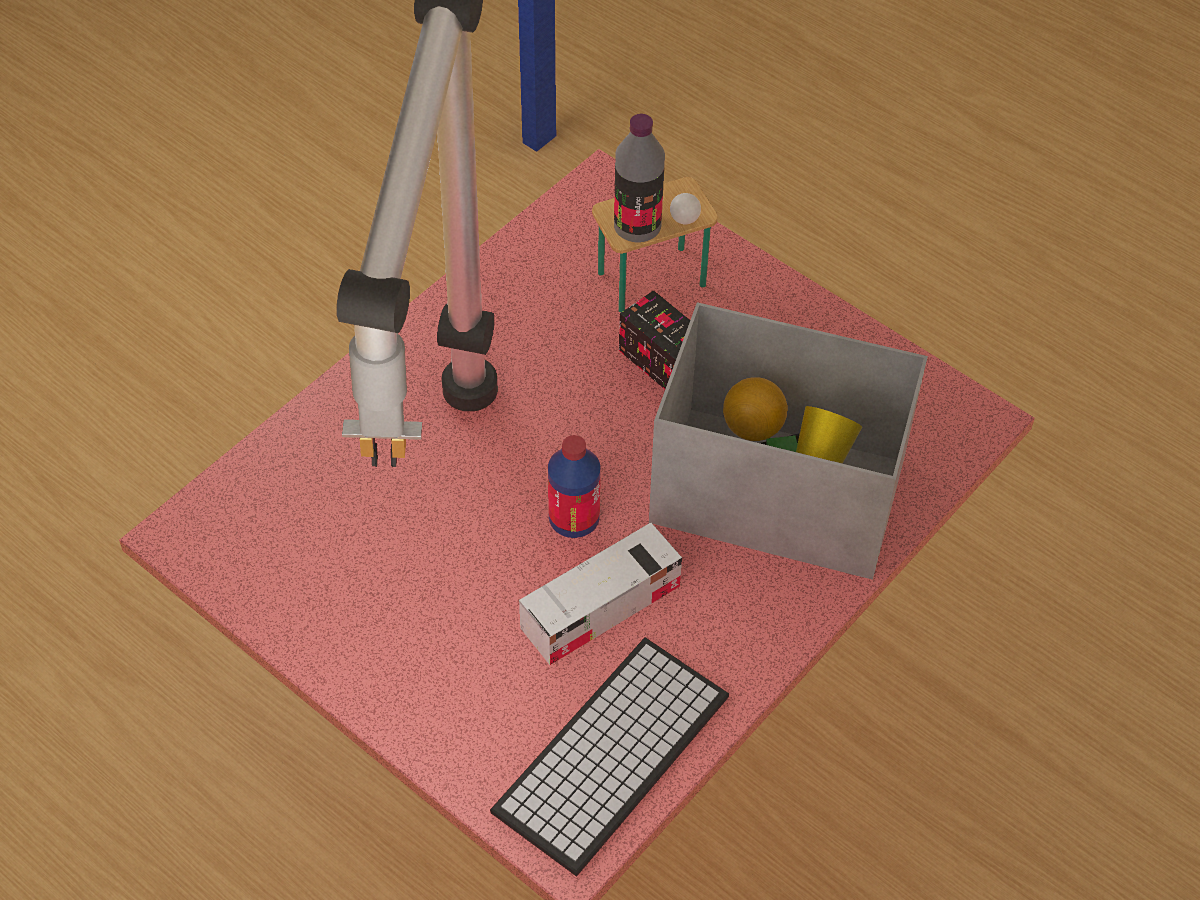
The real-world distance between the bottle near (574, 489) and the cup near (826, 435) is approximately 1.1 feet.
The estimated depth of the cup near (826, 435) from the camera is 7.9 feet.
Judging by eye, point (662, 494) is 8.1 feet from the camera.
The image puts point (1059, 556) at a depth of 11.1 feet.
